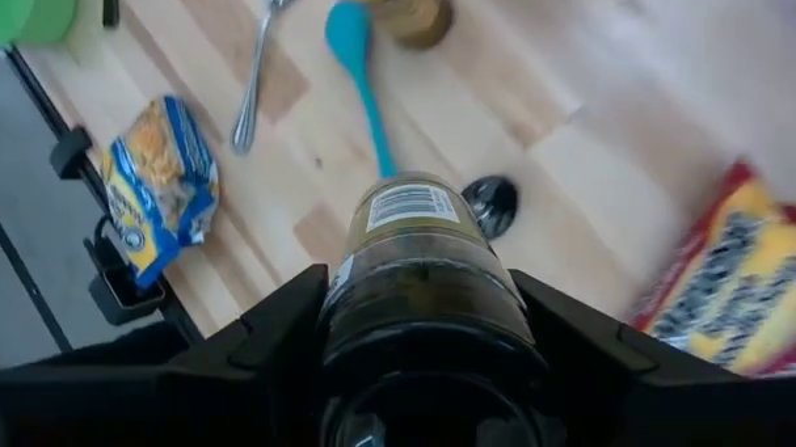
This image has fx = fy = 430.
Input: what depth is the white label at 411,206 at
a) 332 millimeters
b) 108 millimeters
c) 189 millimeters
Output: b
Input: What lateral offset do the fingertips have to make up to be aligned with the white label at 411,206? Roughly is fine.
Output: 2 millimeters left
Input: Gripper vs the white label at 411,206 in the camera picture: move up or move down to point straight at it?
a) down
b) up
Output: b
